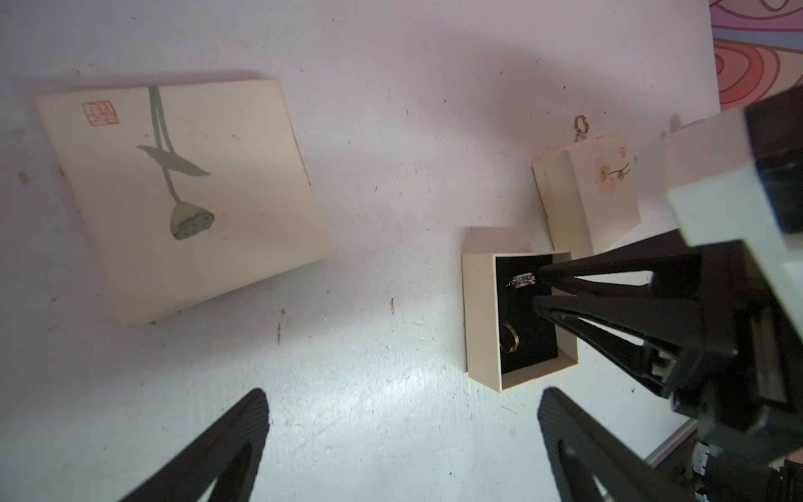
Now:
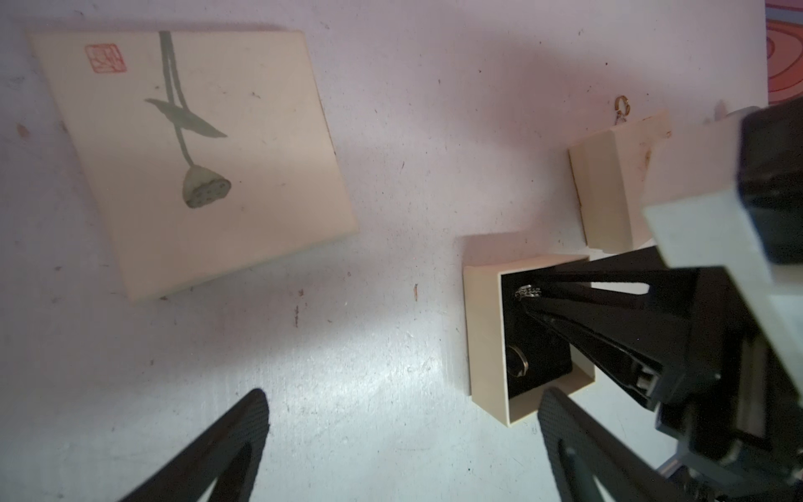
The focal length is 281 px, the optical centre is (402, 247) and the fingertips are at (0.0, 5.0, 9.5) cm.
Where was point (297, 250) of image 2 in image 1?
[277, 272]
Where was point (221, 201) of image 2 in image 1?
[206, 232]
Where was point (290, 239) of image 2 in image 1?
[271, 263]
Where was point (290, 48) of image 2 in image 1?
[266, 94]
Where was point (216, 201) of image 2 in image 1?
[200, 233]
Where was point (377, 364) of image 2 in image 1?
[357, 375]
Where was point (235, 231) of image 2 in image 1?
[218, 259]
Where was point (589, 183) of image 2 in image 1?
[552, 197]
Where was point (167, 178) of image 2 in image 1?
[156, 214]
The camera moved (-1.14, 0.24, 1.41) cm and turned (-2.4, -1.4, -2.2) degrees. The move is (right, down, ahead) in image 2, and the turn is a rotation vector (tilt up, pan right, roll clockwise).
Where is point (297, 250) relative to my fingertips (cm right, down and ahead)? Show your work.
In image 1: (277, 272)
Lens distortion: small
Without the rotation = (277, 272) rotated by (2.4, 1.4, 2.2) degrees = (285, 255)
Disparity in x = 285 − 297 = -12 px
Pixels from centre = 285 − 402 = -117 px
Depth = (focal length × move right − pixels from centre × move ahead) / disparity = (281 × (-1.14) − (-117) × 1.41) / (-12) = (-320.34 − (-164.97)) / (-12) = -155.37 / (-12) = 12.9 cm
Right of the camera = (x − centre x) × depth / focal length = (297 − 402) × 12.9 / 281 = -4.8 cm
Down from the camera = (y − centre y) × depth / focal length = (250 − 247) × 12.9 / 281 = 0.1 cm
Offset = (right, down, depth) − fingertips = (-4.8, 0.1, 12.9) − (0.0, 5.0, 9.5) = (-4.8, -4.9, 3.4) cm
Between the fingers? no
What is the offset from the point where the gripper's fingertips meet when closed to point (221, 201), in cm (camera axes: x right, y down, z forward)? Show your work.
In image 1: (206, 232)
Lens distortion: small, but non-square pixels can throw off triangulation
Depth by eye ≈ 10.9 cm
Right of the camera = (x − centre x) × depth / focal length = (221 − 402) × 10.9 / 281 = -7.0 cm
Down from the camera = (y − centre y) × depth / focal length = (201 − 247) × 10.9 / 281 = -1.8 cm
Offset = (right, down, depth) − fingertips = (-7.0, -1.8, 10.9) − (0.0, 5.0, 9.5) = (-7.0, -6.8, 1.4) cm
Between the fingers? no
